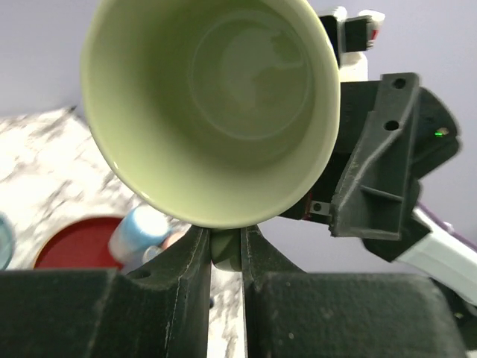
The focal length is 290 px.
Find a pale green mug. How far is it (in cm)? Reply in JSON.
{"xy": [211, 96], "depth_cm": 16.6}
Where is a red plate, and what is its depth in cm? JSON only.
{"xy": [78, 246], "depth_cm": 51.6}
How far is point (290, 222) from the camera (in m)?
0.766
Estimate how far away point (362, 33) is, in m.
0.208
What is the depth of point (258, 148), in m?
0.159
